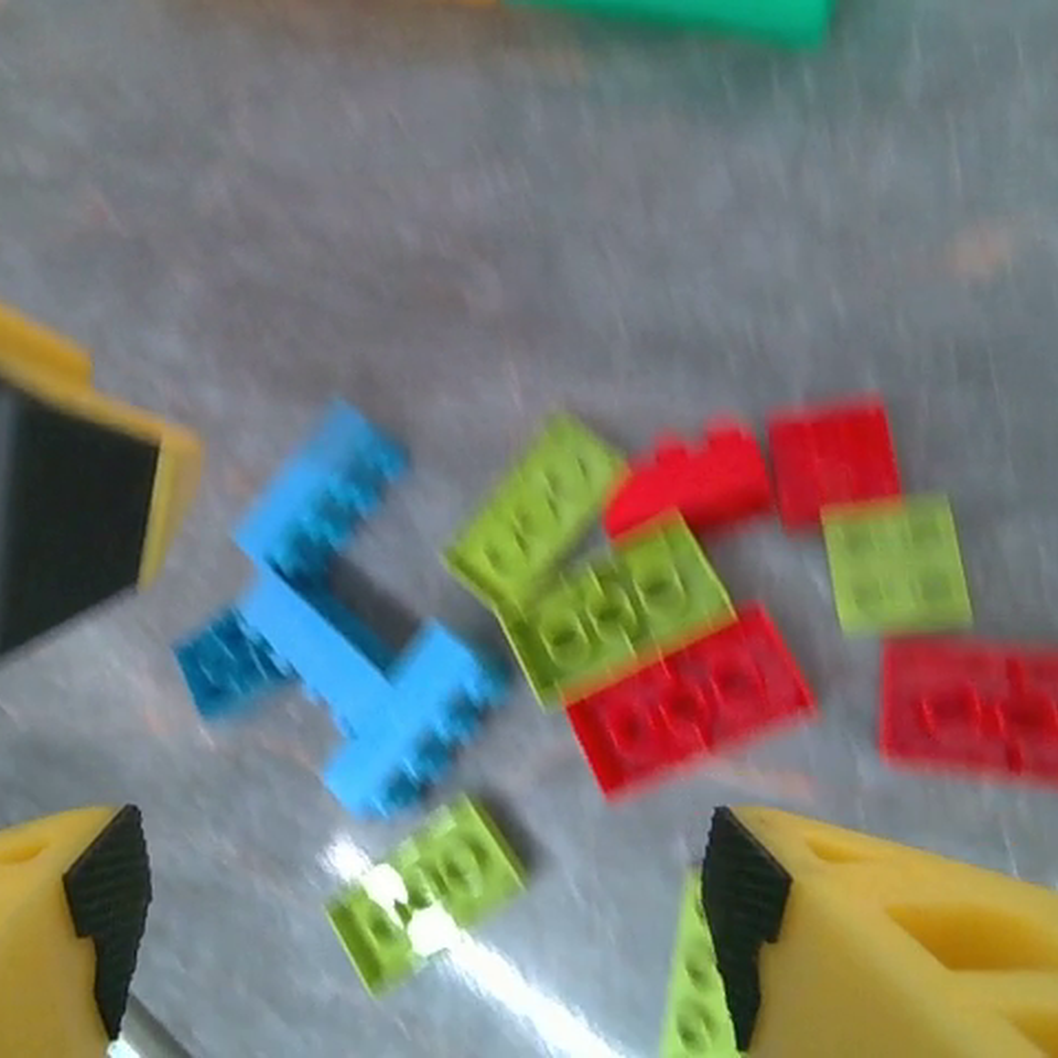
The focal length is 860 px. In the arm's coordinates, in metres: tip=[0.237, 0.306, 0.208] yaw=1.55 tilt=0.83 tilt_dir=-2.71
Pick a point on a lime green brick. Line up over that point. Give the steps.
Lime green brick: at (547, 501)
Where the gripper would land: (694, 793)
Offset right in the image ~ -0.037 m
Offset up in the image ~ 0.092 m
Image right, in the arm's axes = (cos(yaw), sin(yaw)) = (cos(1.55), sin(1.55)) = (0.021, 1.000)
Image up, in the arm's axes = (-sin(yaw), cos(yaw)) = (-1.000, 0.021)
Move = offset right * image right + offset up * image up = -0.037 * (0.021, 1.000) + 0.092 * (-1.000, 0.021) = (-0.093, -0.035) m
New position = tip + move = (0.237, 0.306) + (-0.093, -0.035) = (0.144, 0.271) m
Distance to move = sqrt((-0.093)**2 + (-0.035)**2) = 0.099 m
Lined up before the move (within 0.02 m)? 0.099 >= 0.02, so no
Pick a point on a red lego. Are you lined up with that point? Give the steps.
Red lego: at (708, 695)
Where the gripper would land: (694, 793)
Offset right in the image ~ 0.009 m
Offset up in the image ~ 0.027 m
Image right, in the arm's axes = (cos(yaw), sin(yaw)) = (cos(1.55), sin(1.55)) = (0.021, 1.000)
Image up, in the arm's axes = (-sin(yaw), cos(yaw)) = (-1.000, 0.021)
Move = offset right * image right + offset up * image up = 0.009 * (0.021, 1.000) + 0.027 * (-1.000, 0.021) = (-0.027, 0.010) m
New position = tip + move = (0.237, 0.306) + (-0.027, 0.010) = (0.210, 0.316) m
Distance to move = sqrt((-0.027)**2 + 0.010**2) = 0.029 m
Lined up (within 0.02 m)? 0.029 >= 0.02, so no
